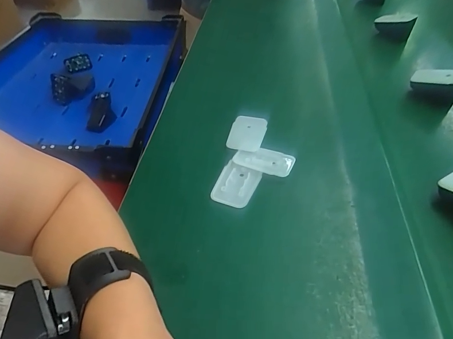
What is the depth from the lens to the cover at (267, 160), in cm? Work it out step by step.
Edge pixels: (236, 152), (291, 168)
Actual span across the view ~ 6.8 cm
Span in the image = sqrt((291 - 236)**2 + (168 - 152)**2) = 57 px
Focal length ~ 320 px
Distance from the camera = focal length * actual span / span in the image = 320 * 6.8 / 57 = 38.2 cm
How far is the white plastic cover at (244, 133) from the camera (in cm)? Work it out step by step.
Edge pixels: (230, 130), (264, 136)
Actual span across the view ~ 4.5 cm
Span in the image = sqrt((264 - 230)**2 + (136 - 130)**2) = 35 px
Distance from the camera = focal length * actual span / span in the image = 320 * 4.5 / 35 = 41.1 cm
